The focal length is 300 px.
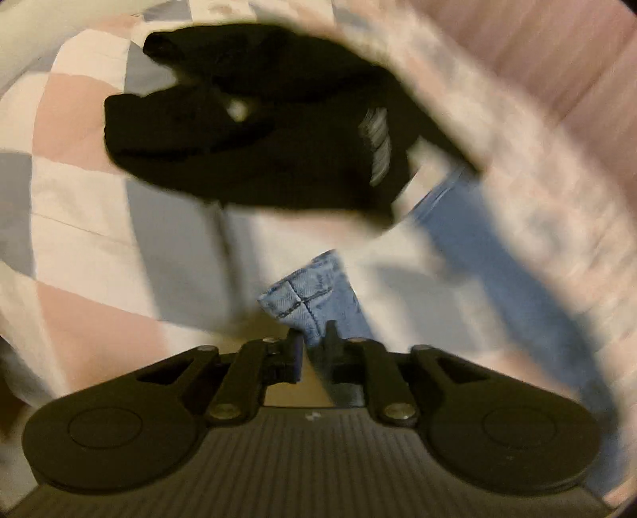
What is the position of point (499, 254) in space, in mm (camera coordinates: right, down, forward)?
(287, -3, 399)

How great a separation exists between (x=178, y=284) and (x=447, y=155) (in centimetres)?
43.0

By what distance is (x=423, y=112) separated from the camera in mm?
410

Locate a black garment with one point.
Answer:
(255, 132)

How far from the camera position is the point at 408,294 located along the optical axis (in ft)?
1.036

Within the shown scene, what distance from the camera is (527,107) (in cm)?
72.4

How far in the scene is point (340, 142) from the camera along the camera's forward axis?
0.261 m

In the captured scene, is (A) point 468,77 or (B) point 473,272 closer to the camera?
(B) point 473,272

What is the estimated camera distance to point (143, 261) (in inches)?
8.83

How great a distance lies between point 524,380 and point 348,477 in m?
0.425

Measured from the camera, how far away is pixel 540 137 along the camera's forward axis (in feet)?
2.150

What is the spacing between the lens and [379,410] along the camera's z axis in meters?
0.061

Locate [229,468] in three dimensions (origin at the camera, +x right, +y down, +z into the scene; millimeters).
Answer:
(-16, 40, 43)

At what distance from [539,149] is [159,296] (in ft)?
3.002

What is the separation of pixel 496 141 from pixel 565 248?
282 millimetres

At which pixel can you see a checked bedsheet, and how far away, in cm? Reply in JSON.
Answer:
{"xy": [80, 223], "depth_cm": 21.2}

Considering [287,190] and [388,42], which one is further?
[388,42]

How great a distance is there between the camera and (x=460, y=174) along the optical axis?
17.06 inches

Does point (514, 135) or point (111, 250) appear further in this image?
point (514, 135)
